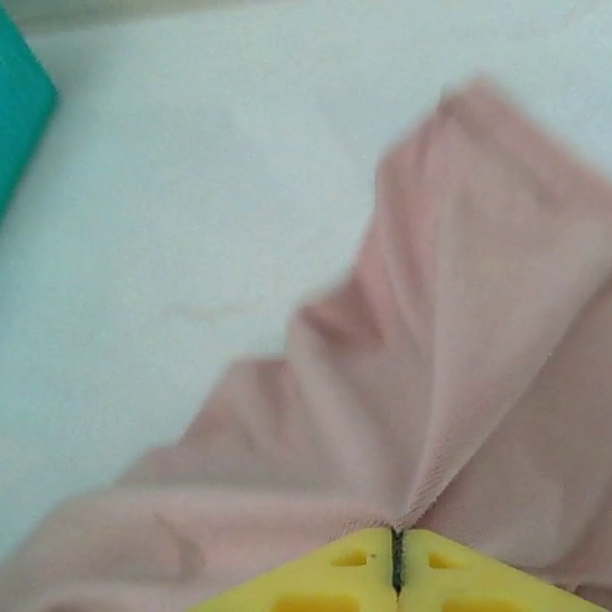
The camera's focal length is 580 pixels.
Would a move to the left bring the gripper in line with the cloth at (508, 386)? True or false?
false
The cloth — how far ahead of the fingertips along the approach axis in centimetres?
14.8 cm
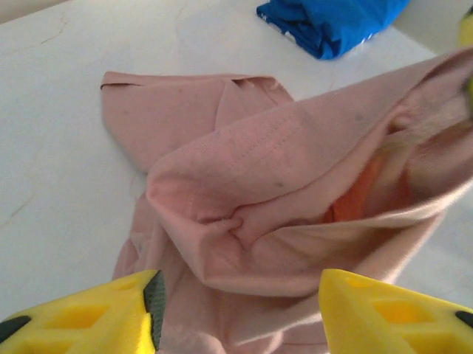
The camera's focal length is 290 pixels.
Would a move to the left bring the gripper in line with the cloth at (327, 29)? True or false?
false
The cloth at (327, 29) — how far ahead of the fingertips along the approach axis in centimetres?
41.7 cm
